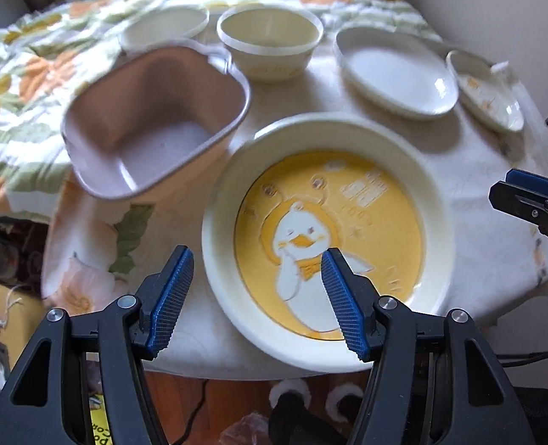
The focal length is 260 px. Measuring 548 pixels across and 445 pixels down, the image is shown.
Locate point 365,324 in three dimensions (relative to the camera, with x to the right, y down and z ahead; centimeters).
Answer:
(2.9, 3.3, 7.5)

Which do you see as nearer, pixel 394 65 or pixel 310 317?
pixel 310 317

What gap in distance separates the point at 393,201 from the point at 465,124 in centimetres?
19.6

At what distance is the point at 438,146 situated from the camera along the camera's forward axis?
242 millimetres

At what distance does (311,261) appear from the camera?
186 millimetres

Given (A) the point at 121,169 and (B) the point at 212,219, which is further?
(A) the point at 121,169

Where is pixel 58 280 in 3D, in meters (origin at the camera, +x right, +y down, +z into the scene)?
(-0.176, 0.056, 0.159)

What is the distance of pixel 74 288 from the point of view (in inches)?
6.39

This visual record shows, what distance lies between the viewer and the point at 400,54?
292 millimetres

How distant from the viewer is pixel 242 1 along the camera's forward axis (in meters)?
0.592

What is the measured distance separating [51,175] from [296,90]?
515 mm

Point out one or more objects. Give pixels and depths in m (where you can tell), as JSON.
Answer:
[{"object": "floral quilt", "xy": [12, 87]}, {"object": "mauve plastic basin", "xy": [156, 121], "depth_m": 0.222}, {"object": "white ribbed dish", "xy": [165, 26], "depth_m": 0.240}]

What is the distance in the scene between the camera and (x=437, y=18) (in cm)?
70.7

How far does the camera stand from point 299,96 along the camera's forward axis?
0.245 metres

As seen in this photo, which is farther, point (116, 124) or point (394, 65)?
point (394, 65)

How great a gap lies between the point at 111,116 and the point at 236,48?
0.135m

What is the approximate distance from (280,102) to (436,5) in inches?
45.49

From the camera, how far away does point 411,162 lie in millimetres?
194
